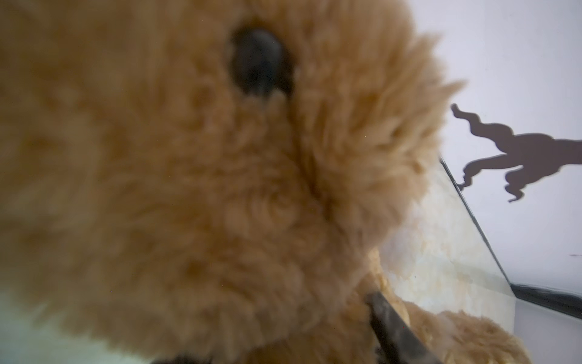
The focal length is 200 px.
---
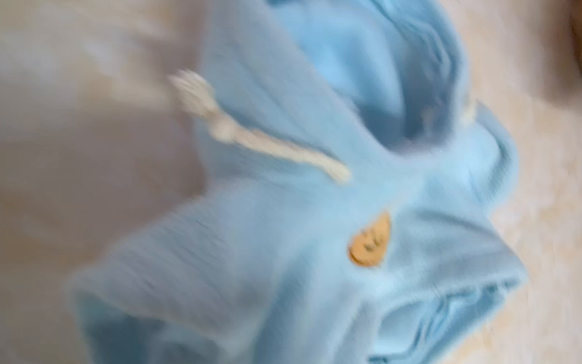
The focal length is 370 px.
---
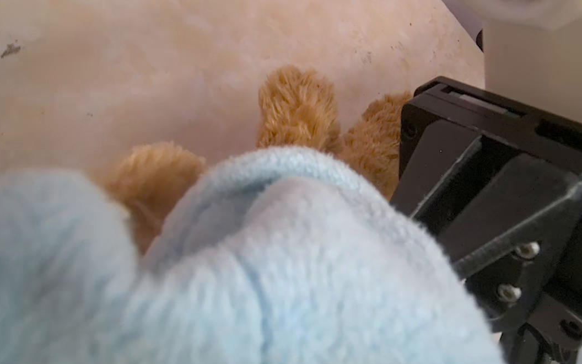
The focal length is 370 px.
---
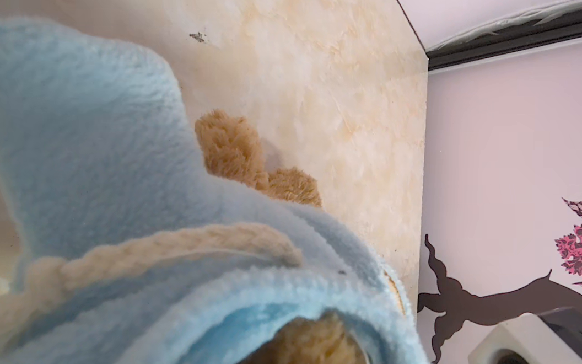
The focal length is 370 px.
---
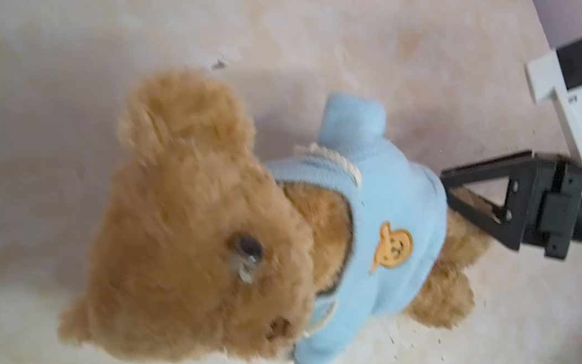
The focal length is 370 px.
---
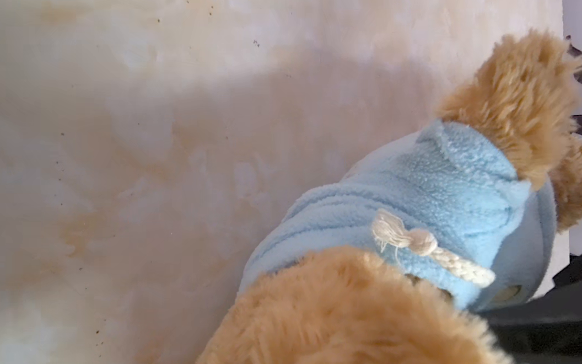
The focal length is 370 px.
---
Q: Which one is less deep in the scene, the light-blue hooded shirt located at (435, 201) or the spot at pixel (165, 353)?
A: light-blue hooded shirt located at (435, 201)
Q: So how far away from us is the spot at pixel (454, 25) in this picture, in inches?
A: 12.8
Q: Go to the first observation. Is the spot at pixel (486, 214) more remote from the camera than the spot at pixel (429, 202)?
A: yes
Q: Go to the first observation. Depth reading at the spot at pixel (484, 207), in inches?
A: 15.5
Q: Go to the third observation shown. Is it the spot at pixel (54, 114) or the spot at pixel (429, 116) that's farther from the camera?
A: spot at pixel (54, 114)
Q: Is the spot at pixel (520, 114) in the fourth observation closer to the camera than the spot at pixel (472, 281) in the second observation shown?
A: no
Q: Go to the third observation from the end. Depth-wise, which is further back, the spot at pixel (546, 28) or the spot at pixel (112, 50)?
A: spot at pixel (546, 28)
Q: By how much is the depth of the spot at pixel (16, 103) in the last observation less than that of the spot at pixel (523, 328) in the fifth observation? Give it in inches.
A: 10.8
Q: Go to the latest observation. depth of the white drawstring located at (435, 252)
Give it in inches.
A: 4.5
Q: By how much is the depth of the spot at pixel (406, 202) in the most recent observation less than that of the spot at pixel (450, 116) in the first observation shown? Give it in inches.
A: 5.9
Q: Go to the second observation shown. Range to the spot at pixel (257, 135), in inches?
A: 4.0
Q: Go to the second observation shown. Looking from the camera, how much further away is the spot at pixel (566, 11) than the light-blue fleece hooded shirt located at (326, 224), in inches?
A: 6.1
